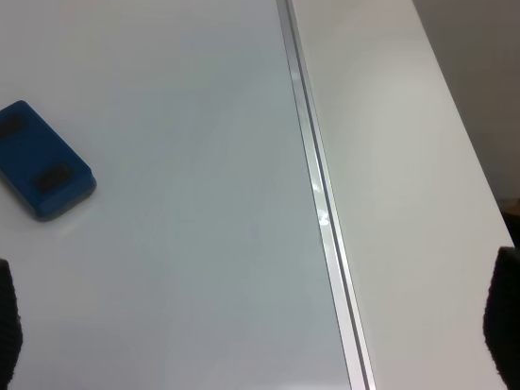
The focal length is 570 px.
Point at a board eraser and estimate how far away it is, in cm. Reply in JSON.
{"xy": [44, 172], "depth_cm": 47.5}
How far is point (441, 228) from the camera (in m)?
0.490
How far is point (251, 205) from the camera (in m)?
0.495
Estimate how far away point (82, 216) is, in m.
0.479
